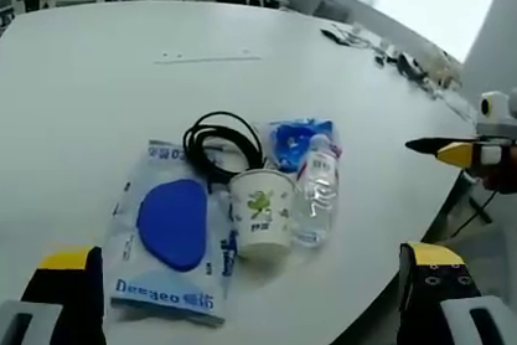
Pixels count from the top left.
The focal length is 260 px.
Hey, how wide's the paper cup?
Roughly 5.9 cm

